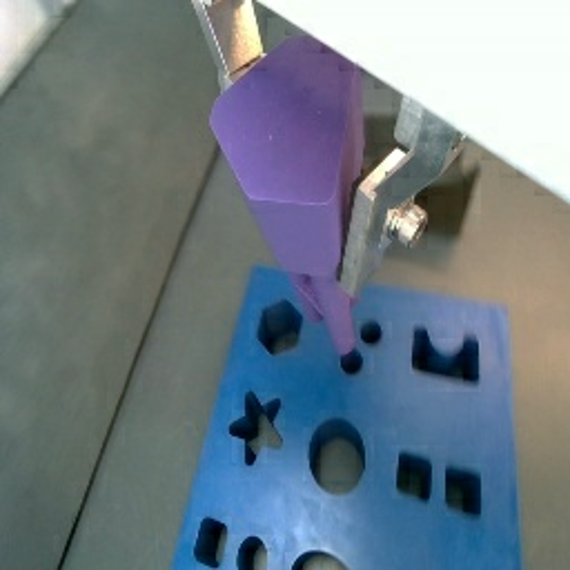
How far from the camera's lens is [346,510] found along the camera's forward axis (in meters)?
0.249

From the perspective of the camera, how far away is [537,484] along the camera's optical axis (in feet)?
0.906

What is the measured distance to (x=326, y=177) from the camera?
0.115 m

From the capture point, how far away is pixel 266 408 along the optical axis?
0.972 ft

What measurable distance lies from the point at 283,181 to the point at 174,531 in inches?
11.32

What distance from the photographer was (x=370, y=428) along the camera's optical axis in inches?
10.59

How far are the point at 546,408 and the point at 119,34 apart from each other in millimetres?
557

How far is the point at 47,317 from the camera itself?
0.340 m

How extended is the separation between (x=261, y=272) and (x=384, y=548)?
0.667 ft

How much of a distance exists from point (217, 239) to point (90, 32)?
0.788ft

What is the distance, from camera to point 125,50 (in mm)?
441

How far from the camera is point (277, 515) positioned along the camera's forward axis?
0.839 feet

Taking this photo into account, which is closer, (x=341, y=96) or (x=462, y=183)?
(x=341, y=96)

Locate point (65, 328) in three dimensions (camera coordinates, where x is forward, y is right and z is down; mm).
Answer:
(348, -214, 31)

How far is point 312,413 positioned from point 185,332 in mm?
178

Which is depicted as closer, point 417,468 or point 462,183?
point 417,468

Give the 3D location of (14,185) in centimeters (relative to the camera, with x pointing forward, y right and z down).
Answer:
(34.3, -26.3, -7.6)

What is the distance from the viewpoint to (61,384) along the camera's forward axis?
33.7 cm

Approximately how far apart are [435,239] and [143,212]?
0.340m

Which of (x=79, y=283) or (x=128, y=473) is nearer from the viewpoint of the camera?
(x=128, y=473)

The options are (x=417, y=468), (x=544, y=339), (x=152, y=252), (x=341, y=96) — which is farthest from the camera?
(x=152, y=252)

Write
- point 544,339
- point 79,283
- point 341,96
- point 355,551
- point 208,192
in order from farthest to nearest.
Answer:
point 208,192, point 79,283, point 544,339, point 355,551, point 341,96

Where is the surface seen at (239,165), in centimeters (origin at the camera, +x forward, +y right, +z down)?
(12.5, -1.4, -3.3)
